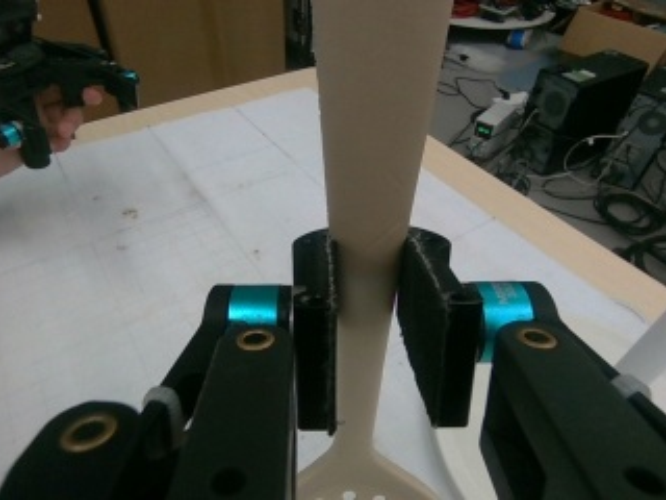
larger camera distance point (105, 184) or point (388, 163):
Point (105, 184).
pale handle pixel:
(369, 209)
